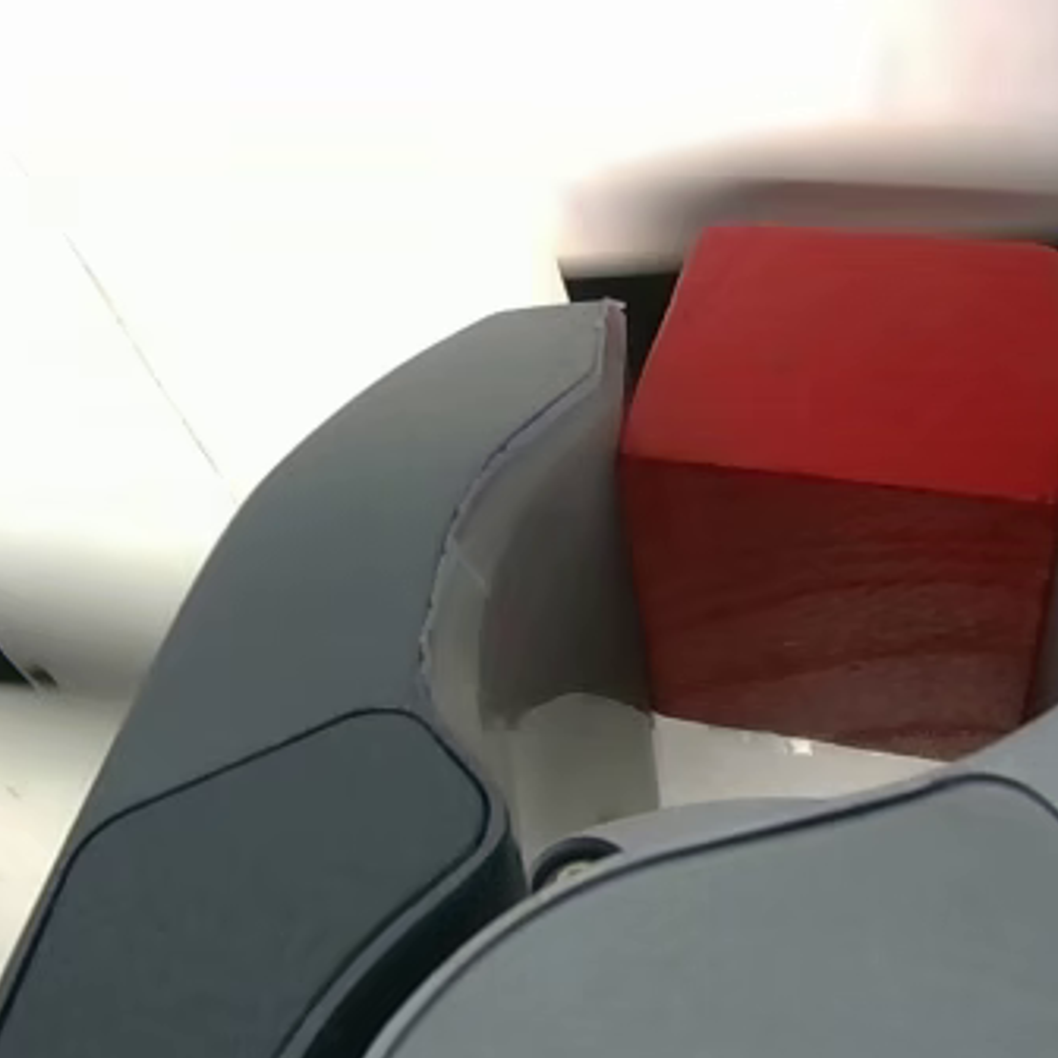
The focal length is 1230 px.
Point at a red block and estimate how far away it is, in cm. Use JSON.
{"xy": [845, 426], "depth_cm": 11.0}
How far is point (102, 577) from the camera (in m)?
0.256
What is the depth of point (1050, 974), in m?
0.054
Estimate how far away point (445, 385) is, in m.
0.107
